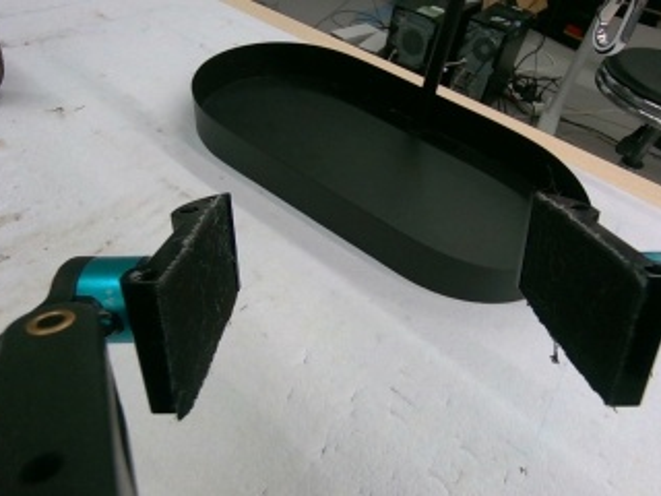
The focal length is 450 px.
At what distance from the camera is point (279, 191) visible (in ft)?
0.930

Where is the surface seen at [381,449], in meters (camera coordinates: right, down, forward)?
(0.021, 0.085, 0.187)

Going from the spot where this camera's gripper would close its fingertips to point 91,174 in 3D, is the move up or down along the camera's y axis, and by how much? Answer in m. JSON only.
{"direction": "up", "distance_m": 0.055}

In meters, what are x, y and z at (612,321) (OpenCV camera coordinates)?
(0.051, 0.013, 0.079)

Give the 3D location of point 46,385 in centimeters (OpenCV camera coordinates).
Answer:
(-3.6, 1.8, 5.8)

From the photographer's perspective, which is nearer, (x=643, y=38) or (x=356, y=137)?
(x=356, y=137)

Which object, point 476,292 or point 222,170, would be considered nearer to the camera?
point 476,292

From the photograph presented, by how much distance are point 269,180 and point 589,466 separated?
225 mm

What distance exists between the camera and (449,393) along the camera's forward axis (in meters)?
0.208

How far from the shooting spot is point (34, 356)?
0.063 meters

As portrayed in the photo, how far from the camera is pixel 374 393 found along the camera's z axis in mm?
204

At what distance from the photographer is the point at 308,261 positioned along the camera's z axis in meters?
0.256

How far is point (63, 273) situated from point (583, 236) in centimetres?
10.2

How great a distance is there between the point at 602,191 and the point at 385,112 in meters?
0.182

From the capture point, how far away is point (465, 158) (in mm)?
342

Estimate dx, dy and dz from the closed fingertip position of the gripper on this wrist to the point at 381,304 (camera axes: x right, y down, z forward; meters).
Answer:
(0.015, 0.022, 0.128)

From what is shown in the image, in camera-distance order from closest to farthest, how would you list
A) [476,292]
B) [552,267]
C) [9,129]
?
[552,267], [476,292], [9,129]

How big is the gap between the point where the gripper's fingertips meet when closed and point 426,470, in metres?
0.113

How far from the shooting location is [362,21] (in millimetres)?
1966

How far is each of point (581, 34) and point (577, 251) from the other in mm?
2625

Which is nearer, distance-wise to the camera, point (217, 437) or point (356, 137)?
point (217, 437)

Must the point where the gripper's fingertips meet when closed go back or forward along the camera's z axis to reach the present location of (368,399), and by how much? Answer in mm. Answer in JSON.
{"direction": "forward", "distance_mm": 90}

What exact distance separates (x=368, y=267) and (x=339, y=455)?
0.106 m

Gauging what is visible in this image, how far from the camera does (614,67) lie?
2.809 feet

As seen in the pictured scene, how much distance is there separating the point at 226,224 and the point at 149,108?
0.904ft

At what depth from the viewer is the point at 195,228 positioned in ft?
0.307

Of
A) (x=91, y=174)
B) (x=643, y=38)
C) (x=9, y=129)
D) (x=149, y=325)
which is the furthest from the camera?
(x=643, y=38)
